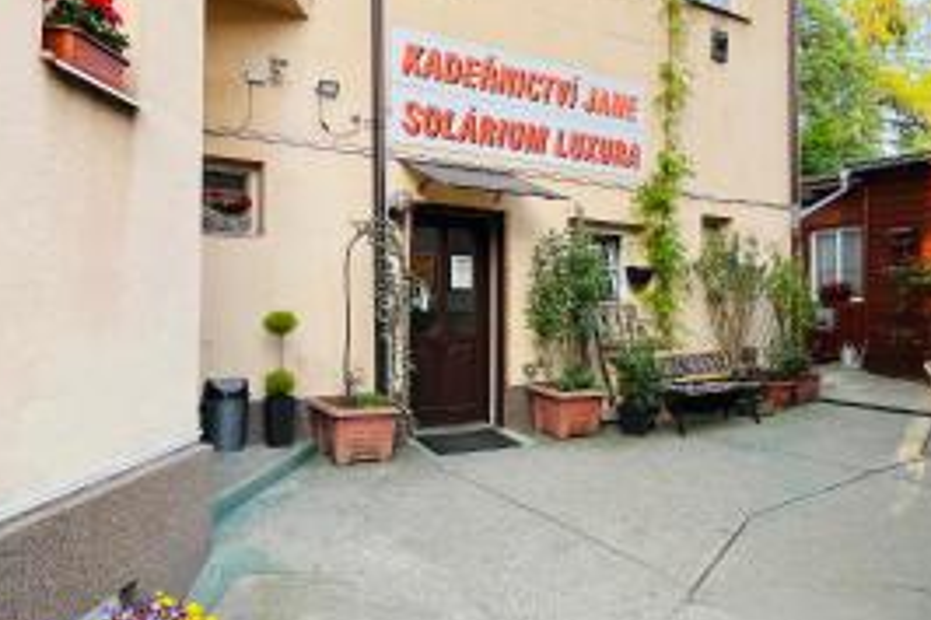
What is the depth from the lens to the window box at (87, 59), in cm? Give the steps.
Edges: (42, 35), (131, 82)
Actual span across the line of sight ≈ 39.9 cm
Apparent span = √((131 - 42)² + (82 - 35)²) = 101 px
Focal length ≈ 750 px
Distance from the camera = focal length · actual span / apparent span = 750 · 39.9 / 101 = 296.3 cm
